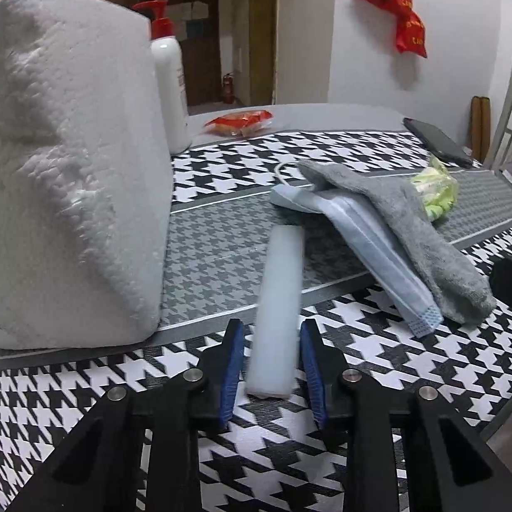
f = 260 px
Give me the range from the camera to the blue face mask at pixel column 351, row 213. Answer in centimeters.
12.3 cm
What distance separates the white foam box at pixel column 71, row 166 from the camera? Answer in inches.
2.2 in
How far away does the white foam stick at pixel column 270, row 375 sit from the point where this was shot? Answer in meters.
0.107 m
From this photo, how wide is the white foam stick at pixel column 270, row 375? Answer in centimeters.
2.1 cm
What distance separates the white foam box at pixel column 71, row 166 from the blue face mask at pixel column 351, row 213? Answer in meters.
0.120 m
